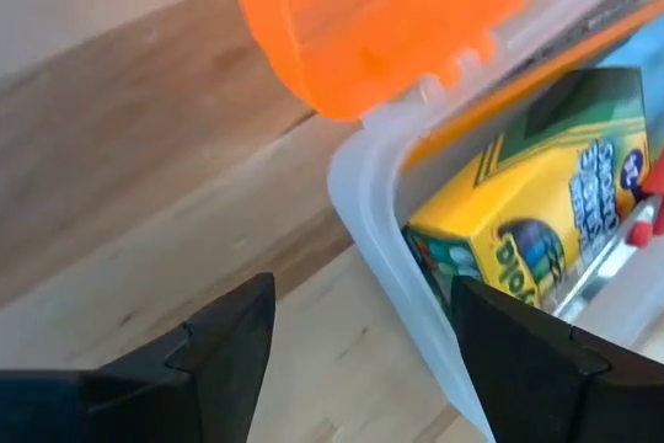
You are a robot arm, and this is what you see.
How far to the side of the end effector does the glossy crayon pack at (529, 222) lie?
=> 5.6 centimeters right
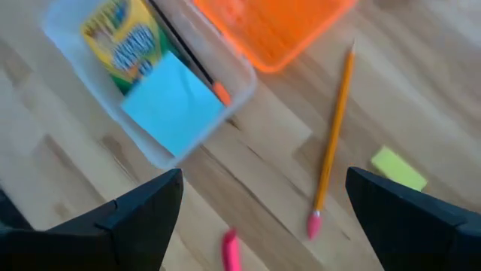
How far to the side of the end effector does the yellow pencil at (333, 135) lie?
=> 7.6 centimeters right
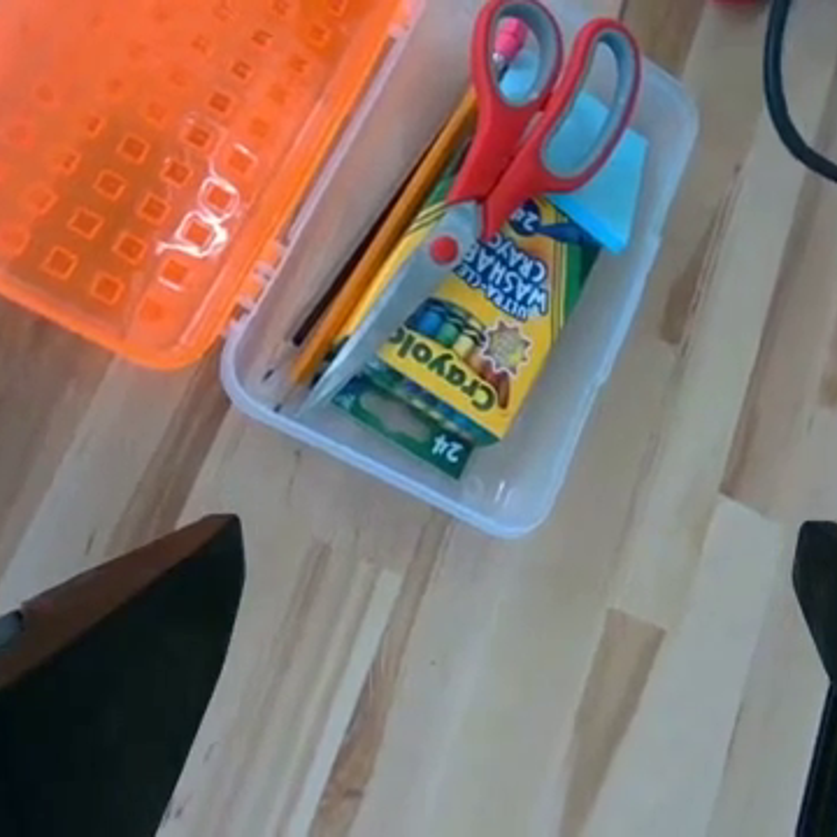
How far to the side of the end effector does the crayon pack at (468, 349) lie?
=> 1.0 centimeters left
